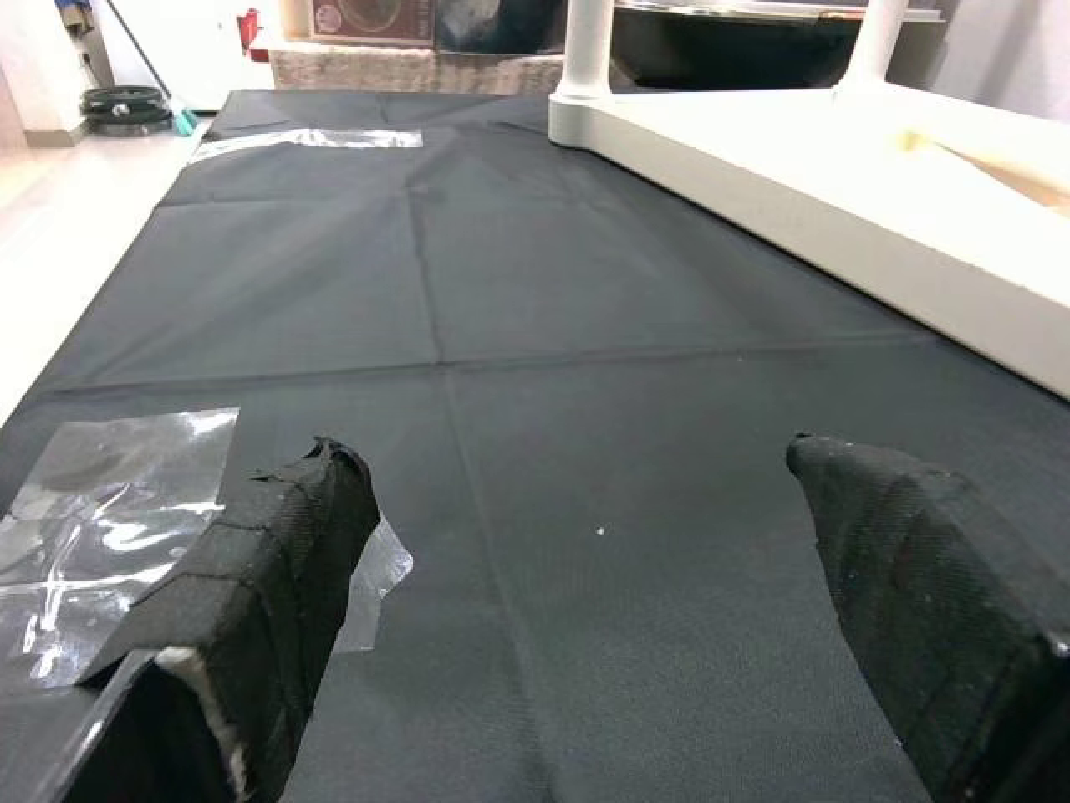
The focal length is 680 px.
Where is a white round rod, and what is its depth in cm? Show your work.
Pixel: (585, 79)
Edge pixels: (565, 48), (608, 51)
Size in pixels = √((608 - 565)² + (51 - 48)²) = 43 px
Actual size ≈ 3.6 cm
Distance = focal length · actual size / size in pixels = 680 · 3.6 / 43 = 56.9 cm
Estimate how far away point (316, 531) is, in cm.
8.1
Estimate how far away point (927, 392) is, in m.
0.28
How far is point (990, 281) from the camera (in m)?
0.30
